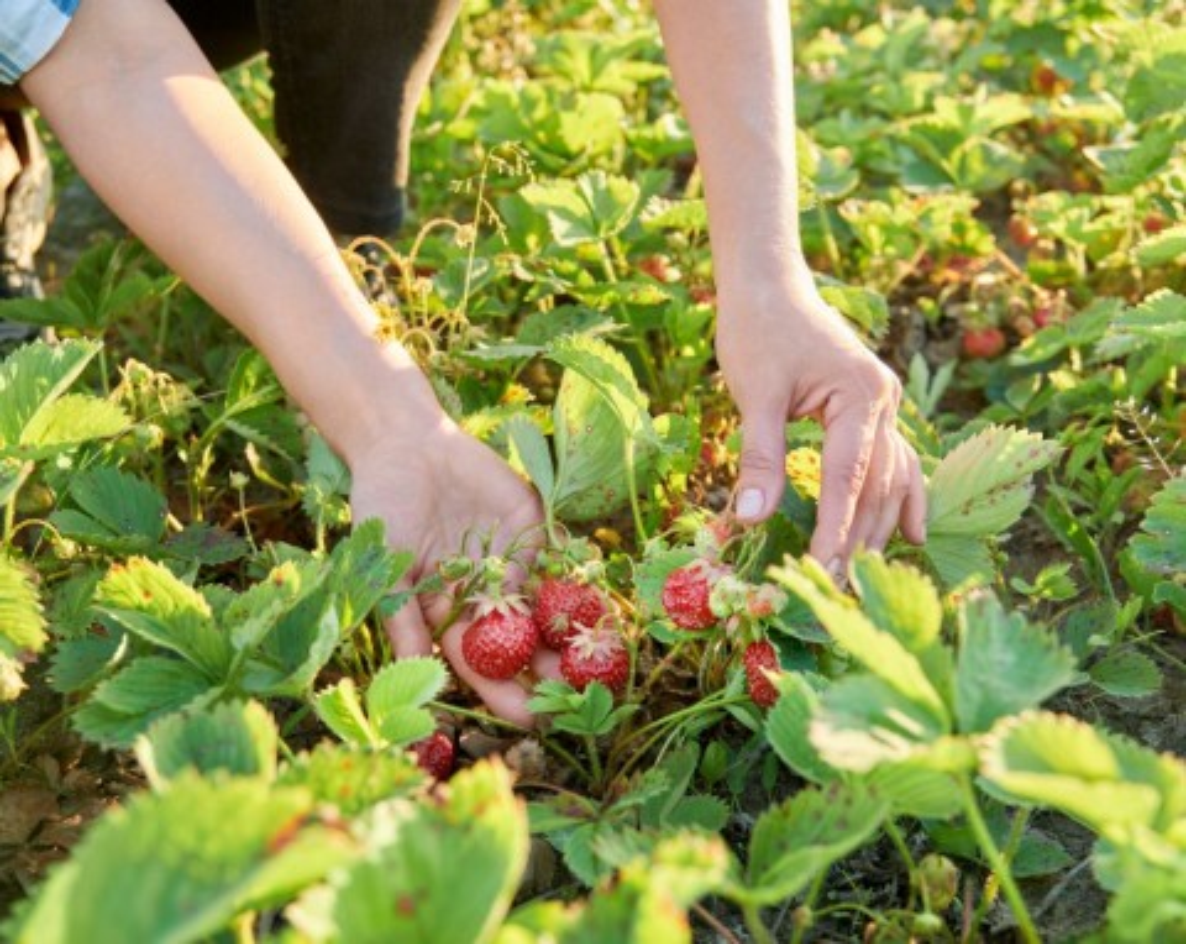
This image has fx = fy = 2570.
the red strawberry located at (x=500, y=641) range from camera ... 1.25 meters
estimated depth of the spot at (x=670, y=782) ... 1.21 meters
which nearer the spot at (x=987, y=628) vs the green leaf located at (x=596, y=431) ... The spot at (x=987, y=628)
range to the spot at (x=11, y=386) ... 1.24 meters
